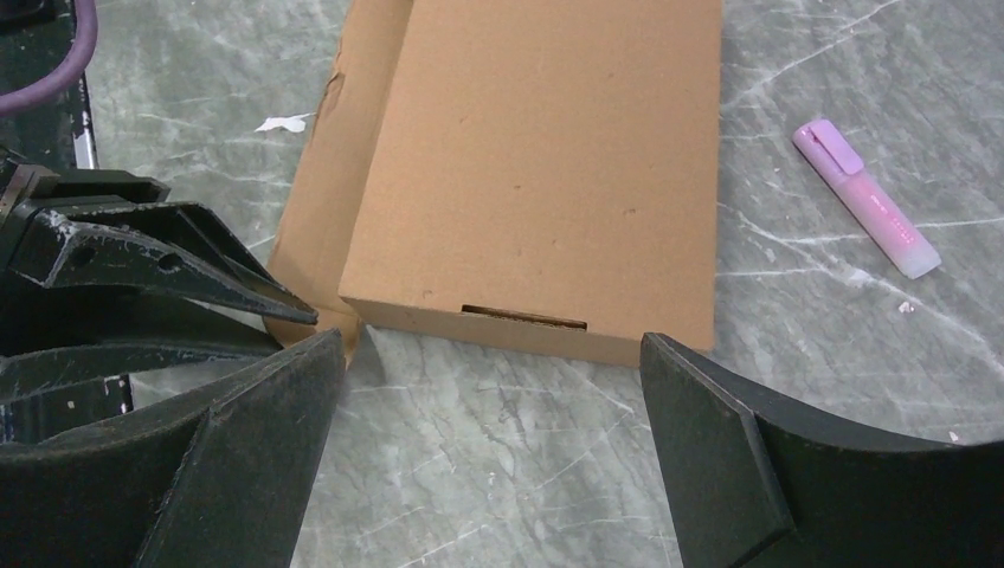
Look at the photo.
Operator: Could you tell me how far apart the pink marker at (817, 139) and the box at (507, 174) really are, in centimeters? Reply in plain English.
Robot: Around 21 cm.
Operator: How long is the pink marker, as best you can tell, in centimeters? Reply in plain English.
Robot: Maybe 12 cm.
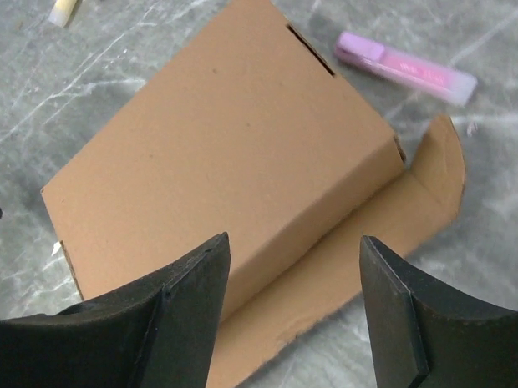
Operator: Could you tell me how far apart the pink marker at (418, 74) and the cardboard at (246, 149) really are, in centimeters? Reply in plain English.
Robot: Around 14 cm.
